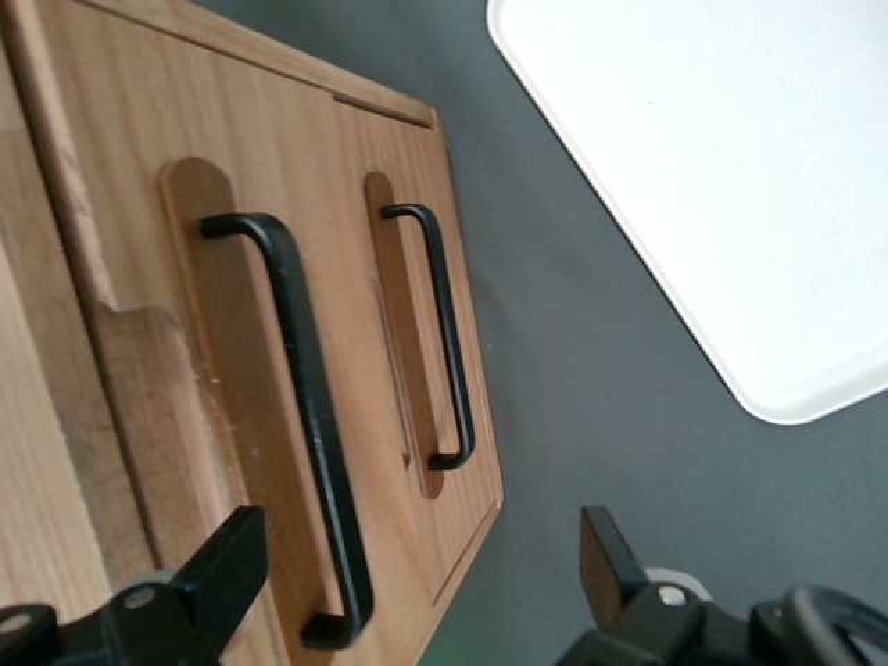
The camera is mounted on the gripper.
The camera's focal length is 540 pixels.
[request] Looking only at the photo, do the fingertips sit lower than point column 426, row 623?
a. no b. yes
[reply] a
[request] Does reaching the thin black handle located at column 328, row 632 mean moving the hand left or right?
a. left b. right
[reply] a
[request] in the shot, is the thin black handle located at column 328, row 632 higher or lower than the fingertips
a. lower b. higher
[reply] a
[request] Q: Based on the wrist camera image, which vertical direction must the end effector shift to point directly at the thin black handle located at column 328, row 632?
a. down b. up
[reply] a
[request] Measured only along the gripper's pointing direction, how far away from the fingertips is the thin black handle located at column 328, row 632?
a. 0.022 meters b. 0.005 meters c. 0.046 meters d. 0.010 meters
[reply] c
